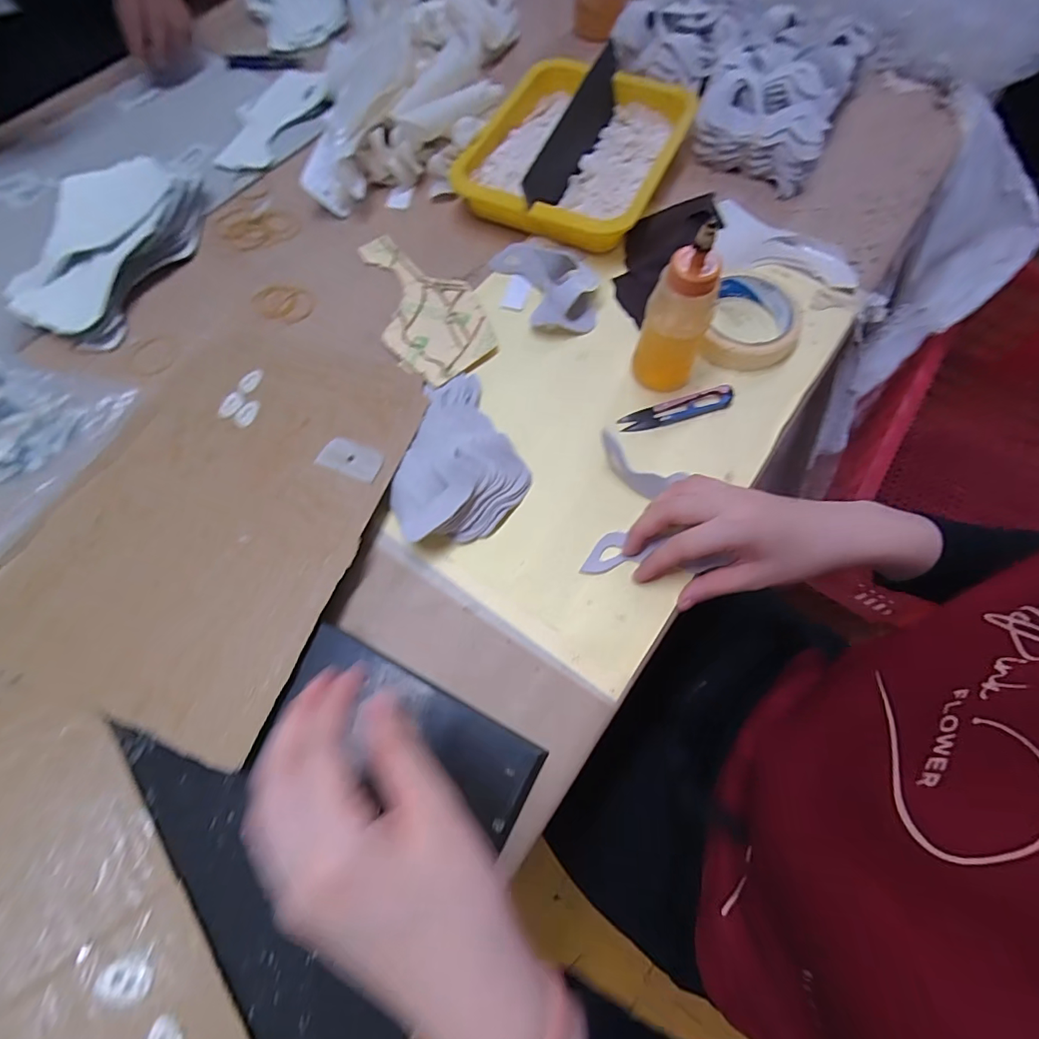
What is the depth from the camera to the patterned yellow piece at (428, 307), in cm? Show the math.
Edge pixels: (382, 236), (456, 376)
Real size across the line of sight ≈ 15.6 cm
Size in pixels = √((456 − 382)² + (376 − 236)²) = 158 px
Focal length ≈ 480 px
Depth = focal length × real size / size in pixels = 480 × 15.6 / 158 = 47.4 cm
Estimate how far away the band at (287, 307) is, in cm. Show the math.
Edge pixels: (254, 296), (313, 310)
Real size across the line of sight ≈ 5.9 cm
Size in pixels = √((313 − 254)² + (310 − 296)²) = 61 px
Depth = focal length × real size / size in pixels = 480 × 5.9 / 61 = 46.4 cm
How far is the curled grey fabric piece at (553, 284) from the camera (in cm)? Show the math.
Edge pixels: (493, 271), (593, 271)
Real size across the line of sight ≈ 9.7 cm
Size in pixels = 593 − 493 = 100 px
Depth = focal length × real size / size in pixels = 480 × 9.7 / 100 = 46.6 cm
